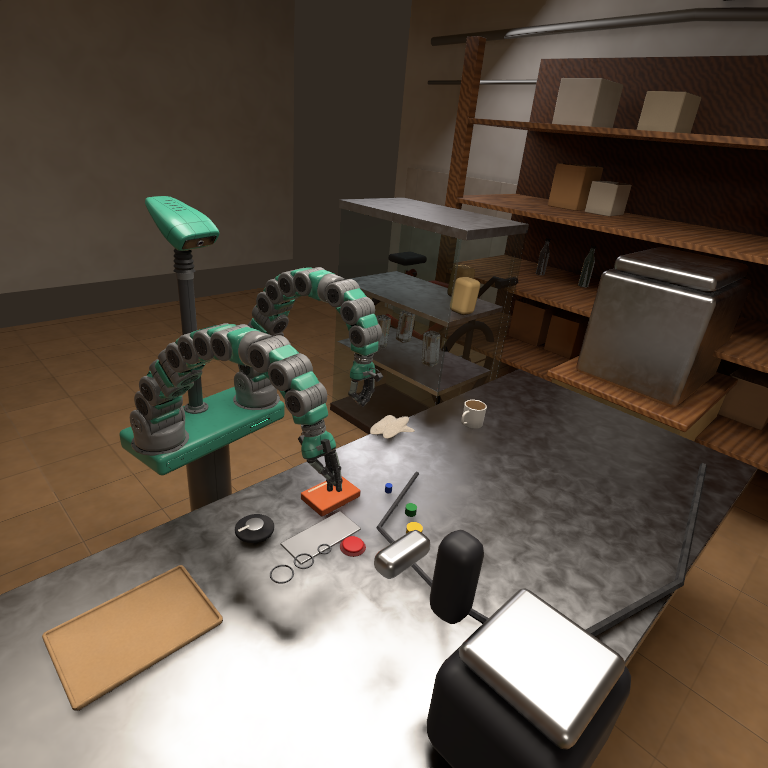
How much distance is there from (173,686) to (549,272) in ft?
12.21

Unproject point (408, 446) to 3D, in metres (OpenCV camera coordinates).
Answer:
(0.093, 0.237, 1.957)

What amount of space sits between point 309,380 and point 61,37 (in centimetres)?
577.8

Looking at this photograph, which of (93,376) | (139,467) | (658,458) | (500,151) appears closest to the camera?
(658,458)

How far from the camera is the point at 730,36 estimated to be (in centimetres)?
324.0

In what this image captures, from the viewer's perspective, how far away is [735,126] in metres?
3.12

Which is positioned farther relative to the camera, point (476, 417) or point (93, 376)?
point (93, 376)

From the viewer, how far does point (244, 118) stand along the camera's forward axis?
6.49 metres

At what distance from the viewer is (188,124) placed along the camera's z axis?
6059 mm

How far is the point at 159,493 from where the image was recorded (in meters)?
2.84

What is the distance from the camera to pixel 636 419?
231.2 centimetres

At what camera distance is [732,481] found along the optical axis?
6.341 feet

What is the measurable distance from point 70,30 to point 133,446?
5340mm

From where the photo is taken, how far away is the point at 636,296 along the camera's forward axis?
2.57 metres

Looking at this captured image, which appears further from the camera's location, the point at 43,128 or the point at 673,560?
the point at 43,128

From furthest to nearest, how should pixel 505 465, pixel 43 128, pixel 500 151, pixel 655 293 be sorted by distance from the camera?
pixel 43 128, pixel 500 151, pixel 655 293, pixel 505 465

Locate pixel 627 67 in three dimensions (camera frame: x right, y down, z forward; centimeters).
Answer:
(162.6, -211.4, 345.1)

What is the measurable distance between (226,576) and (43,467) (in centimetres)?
222.8

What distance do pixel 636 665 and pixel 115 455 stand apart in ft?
9.60

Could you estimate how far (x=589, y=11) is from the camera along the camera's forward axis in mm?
3769

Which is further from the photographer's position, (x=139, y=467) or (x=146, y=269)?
(x=146, y=269)

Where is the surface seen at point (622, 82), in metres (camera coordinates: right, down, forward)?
(1.613, -2.039, 3.495)

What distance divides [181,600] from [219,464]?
81.4 centimetres
